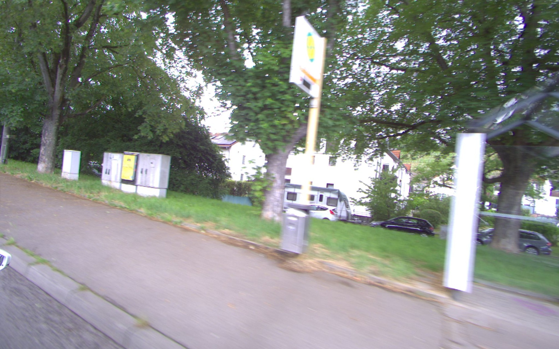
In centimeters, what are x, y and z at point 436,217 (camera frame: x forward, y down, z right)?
(2668, 313, 1443)

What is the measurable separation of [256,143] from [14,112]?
10.6m

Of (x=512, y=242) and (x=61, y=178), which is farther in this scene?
(x=61, y=178)

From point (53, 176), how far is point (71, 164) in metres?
0.74

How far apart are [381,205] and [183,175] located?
49.3 ft

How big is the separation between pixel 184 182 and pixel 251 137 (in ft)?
34.0

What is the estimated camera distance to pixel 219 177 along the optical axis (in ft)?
61.3

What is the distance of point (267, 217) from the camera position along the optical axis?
7575mm

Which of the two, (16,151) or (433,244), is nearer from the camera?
(433,244)

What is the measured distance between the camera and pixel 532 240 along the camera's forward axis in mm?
16225

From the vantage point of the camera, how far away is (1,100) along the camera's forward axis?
1067cm

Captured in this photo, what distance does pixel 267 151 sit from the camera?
6.68m

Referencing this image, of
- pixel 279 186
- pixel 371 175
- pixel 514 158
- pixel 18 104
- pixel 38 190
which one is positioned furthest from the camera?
pixel 371 175

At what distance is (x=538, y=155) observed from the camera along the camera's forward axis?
9151mm

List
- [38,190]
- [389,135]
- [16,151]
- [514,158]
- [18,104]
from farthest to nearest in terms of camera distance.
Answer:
1. [16,151]
2. [389,135]
3. [18,104]
4. [514,158]
5. [38,190]

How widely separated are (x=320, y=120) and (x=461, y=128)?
3.70 meters

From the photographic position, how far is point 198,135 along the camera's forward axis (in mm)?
18390

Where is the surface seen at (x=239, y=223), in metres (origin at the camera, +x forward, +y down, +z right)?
(6.61, 0.91, -0.96)

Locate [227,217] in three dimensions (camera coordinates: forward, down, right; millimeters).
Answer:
(7315, 861, -1352)

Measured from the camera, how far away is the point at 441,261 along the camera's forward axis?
611 cm

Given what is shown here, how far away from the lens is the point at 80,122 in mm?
16251

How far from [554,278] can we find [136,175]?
452 inches

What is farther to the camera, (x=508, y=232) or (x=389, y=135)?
(x=389, y=135)
